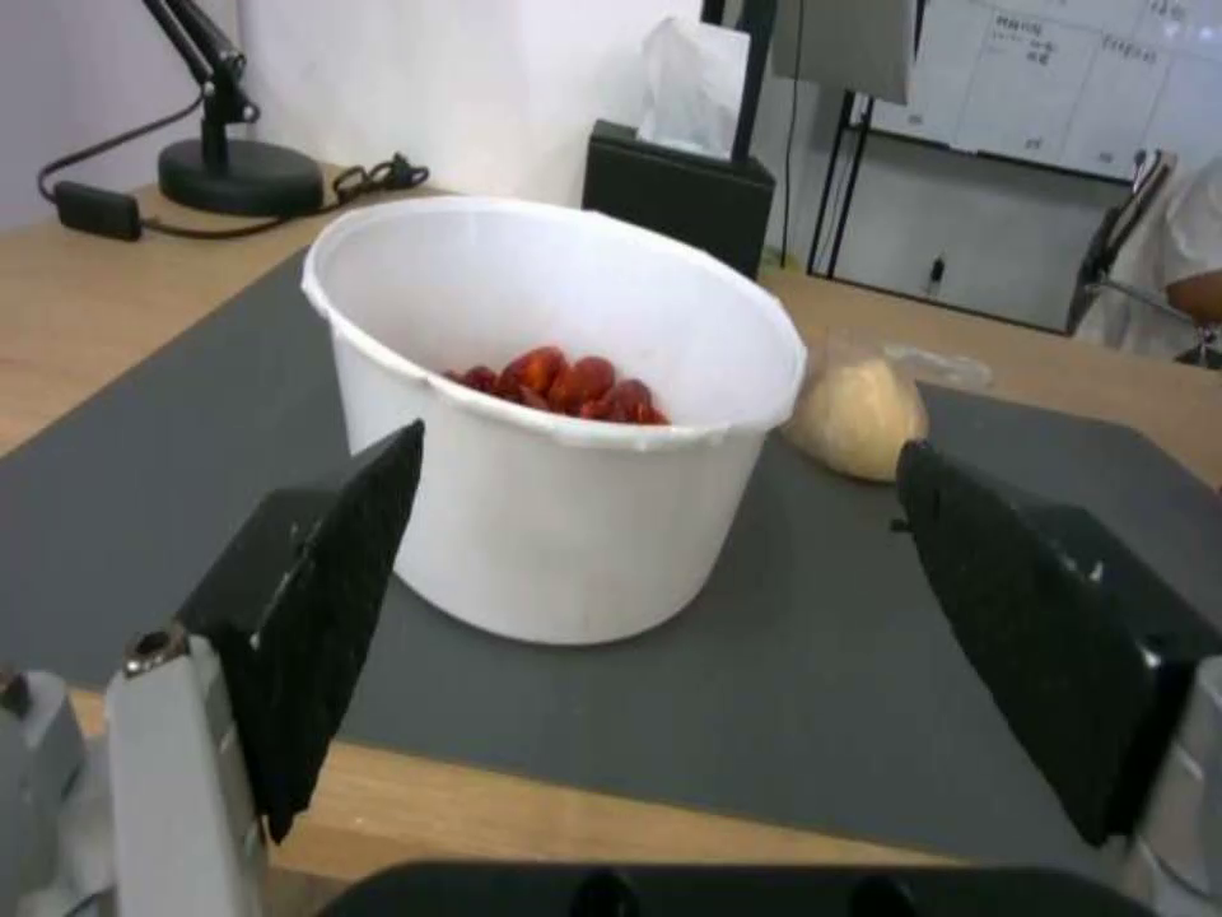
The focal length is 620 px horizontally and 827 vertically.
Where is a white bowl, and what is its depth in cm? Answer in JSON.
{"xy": [561, 530], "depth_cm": 22.8}
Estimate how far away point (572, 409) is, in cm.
34.9
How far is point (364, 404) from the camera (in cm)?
23.6
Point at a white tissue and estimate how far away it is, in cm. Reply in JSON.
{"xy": [694, 59], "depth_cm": 64.5}
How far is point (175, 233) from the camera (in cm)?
50.7
